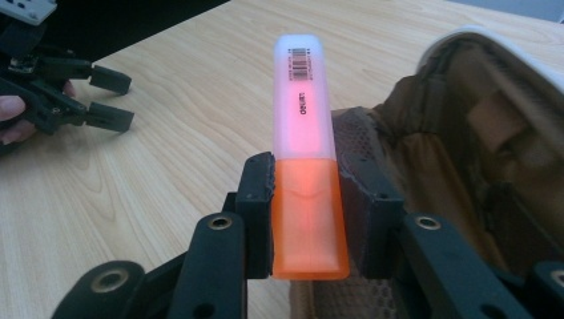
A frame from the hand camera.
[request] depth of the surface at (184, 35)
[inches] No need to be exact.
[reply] 18 inches
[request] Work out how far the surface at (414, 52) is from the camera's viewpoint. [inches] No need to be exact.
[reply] 13 inches
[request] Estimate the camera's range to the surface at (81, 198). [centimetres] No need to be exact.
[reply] 25 centimetres
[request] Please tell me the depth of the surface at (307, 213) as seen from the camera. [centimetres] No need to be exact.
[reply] 8 centimetres
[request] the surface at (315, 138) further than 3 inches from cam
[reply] yes
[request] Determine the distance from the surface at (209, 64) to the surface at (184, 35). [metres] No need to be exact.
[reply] 0.11 metres
